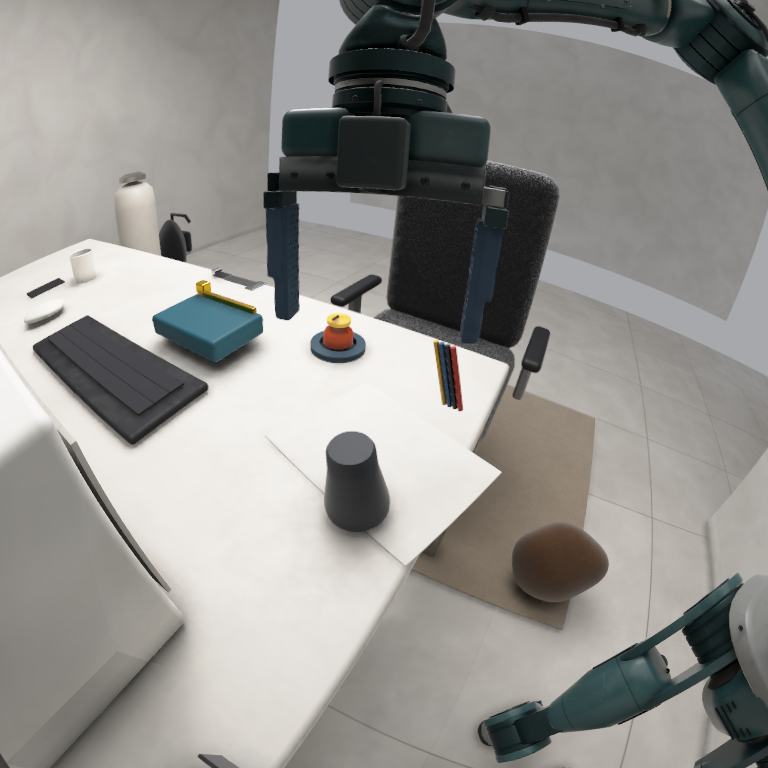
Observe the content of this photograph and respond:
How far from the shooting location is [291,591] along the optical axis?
1.284ft

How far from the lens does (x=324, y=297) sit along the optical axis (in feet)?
9.256

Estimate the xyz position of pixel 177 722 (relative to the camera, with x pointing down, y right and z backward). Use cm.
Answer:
(32.8, -20.0, -24.5)

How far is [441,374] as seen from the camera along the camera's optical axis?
0.520m

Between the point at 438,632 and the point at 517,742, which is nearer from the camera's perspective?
the point at 517,742

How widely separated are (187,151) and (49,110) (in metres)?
1.440

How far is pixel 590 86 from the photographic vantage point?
346.0 cm

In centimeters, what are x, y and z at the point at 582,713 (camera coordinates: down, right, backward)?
(49.2, 29.6, -39.1)

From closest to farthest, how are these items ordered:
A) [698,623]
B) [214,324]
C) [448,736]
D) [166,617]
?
[166,617]
[698,623]
[214,324]
[448,736]

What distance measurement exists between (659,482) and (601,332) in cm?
164.8

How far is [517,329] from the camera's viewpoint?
1349 mm

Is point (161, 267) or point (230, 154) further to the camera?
point (230, 154)

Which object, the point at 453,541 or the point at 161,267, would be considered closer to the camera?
the point at 161,267

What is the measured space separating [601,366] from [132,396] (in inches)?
105.80

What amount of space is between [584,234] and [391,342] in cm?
492.7

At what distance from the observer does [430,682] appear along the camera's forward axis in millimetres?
904

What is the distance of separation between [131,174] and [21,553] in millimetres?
2547

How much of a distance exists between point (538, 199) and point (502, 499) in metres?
1.106

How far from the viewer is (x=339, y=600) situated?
390 millimetres

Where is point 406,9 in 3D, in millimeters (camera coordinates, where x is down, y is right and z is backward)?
(-188, 11, -135)

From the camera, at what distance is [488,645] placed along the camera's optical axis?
1.004 m

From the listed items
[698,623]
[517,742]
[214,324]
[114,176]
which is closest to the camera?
[698,623]

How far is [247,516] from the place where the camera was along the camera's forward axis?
464 mm
